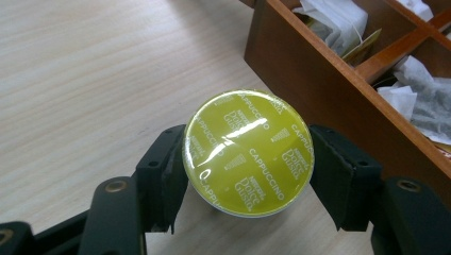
farther from camera (the compartmented brown wooden box at (323, 86) vs the yellow-green foil lid at (249, 159)) = The compartmented brown wooden box
width (the yellow-green foil lid at (249, 159)) = 4.8 cm
